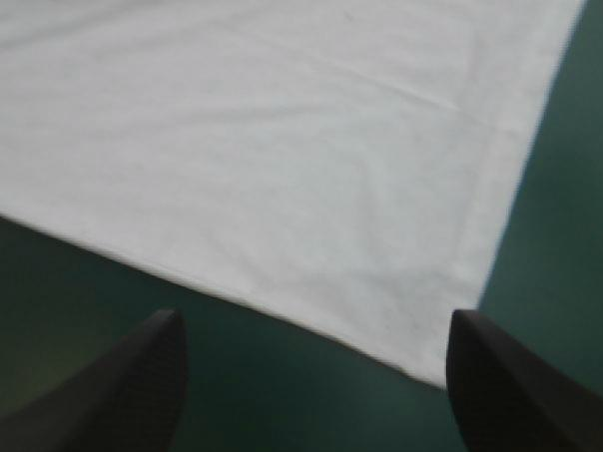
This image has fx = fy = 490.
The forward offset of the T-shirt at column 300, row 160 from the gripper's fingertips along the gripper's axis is 7.2in.
